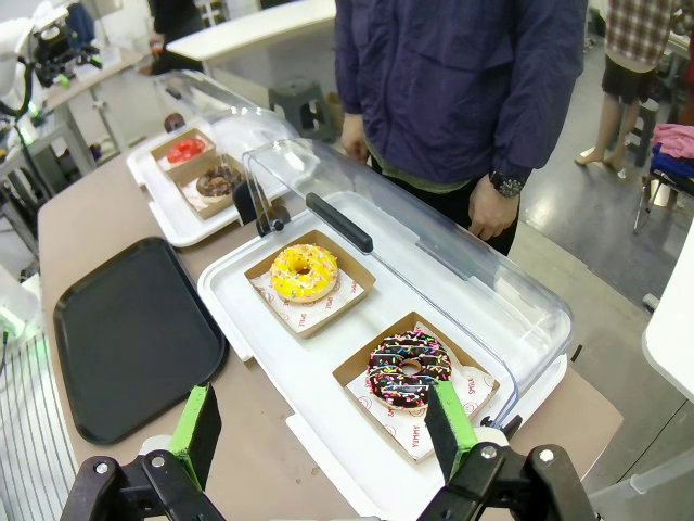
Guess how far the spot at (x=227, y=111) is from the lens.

Approx. 59.4cm.

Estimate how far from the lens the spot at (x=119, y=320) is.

Approx. 56.0cm.

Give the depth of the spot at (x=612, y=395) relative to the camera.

Approx. 116.7cm.

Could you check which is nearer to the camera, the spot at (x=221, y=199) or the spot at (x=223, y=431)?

The spot at (x=223, y=431).

